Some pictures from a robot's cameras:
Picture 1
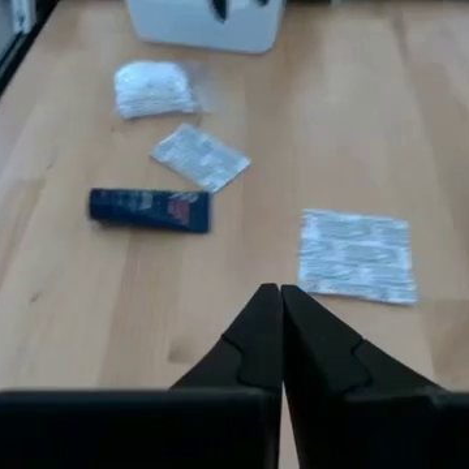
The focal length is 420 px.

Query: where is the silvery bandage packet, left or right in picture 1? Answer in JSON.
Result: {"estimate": "right"}
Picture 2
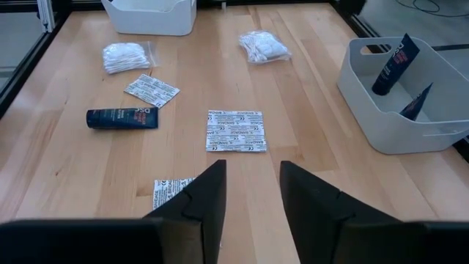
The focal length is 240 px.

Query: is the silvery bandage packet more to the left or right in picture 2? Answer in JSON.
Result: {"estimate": "left"}
